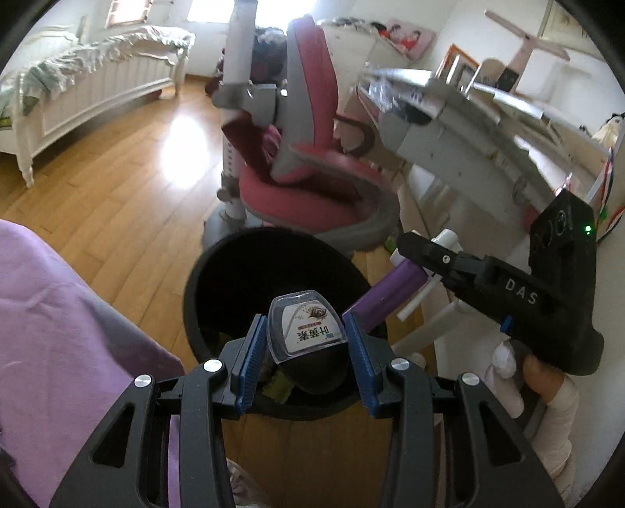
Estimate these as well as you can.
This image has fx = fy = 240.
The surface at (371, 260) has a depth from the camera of 116 centimeters.
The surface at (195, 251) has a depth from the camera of 84 centimeters.
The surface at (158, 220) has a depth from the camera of 86 centimeters.
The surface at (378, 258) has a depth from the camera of 120 centimeters.
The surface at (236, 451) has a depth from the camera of 47 centimeters.
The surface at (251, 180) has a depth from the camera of 55 centimeters.
